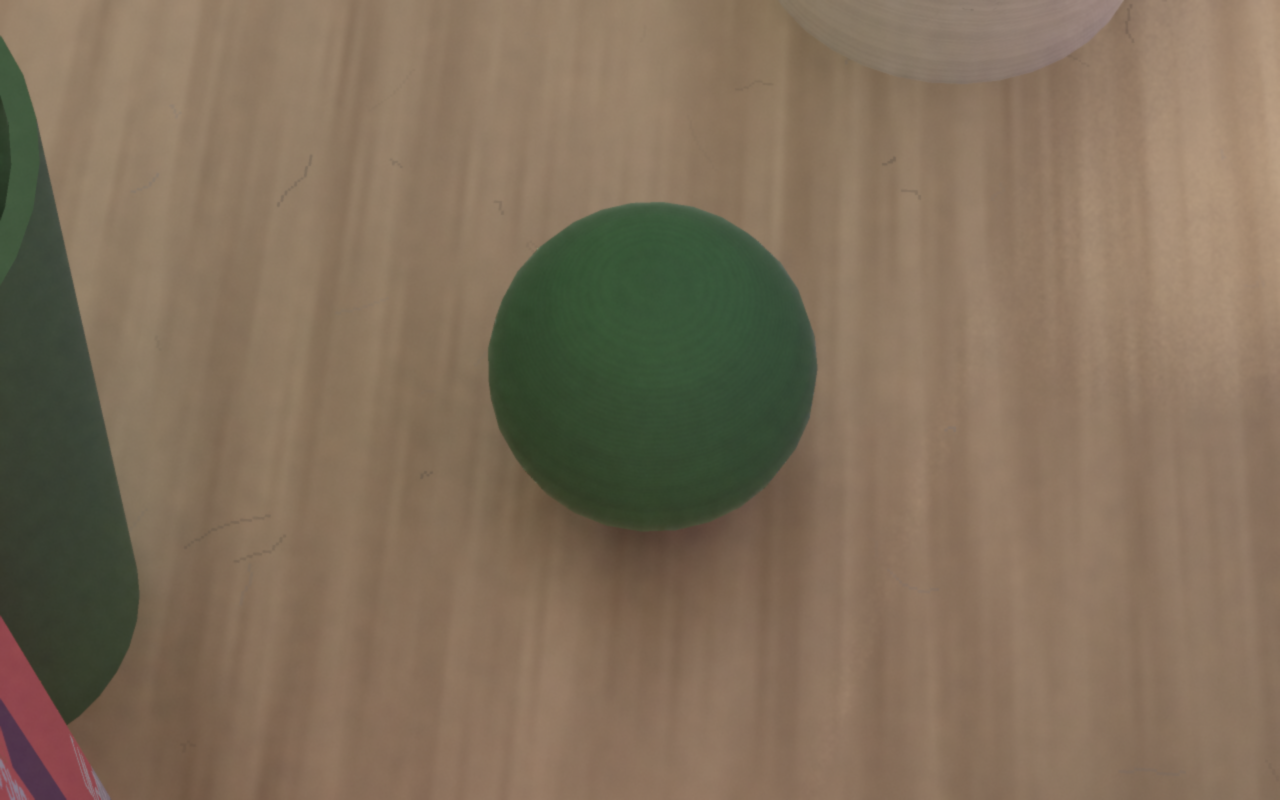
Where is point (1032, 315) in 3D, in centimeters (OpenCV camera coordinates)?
(6.2, -1.3, 37.3)

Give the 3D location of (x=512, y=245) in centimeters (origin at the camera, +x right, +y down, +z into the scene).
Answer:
(-2.1, -2.5, 37.9)

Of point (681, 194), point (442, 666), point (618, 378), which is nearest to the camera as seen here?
point (618, 378)

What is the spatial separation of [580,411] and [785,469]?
0.051 m

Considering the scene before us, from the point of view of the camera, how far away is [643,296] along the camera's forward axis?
31.9 cm

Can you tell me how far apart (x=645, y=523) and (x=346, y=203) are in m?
0.086

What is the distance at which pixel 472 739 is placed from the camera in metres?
0.339

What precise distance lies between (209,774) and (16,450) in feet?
0.273

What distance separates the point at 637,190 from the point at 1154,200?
84 millimetres

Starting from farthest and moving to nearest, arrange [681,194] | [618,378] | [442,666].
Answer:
1. [681,194]
2. [442,666]
3. [618,378]

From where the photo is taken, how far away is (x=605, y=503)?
0.328 m

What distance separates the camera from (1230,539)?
35.4 centimetres

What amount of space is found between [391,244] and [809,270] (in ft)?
0.221

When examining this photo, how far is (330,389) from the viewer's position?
366 mm

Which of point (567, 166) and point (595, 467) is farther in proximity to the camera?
point (567, 166)

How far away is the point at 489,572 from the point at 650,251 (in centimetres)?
5.9

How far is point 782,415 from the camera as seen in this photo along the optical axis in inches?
12.87

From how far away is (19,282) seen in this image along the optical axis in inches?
9.82

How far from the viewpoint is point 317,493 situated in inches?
14.09

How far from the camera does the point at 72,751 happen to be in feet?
0.801

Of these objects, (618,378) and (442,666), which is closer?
(618,378)

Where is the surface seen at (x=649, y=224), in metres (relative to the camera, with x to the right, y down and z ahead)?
(0.001, -0.024, 0.327)
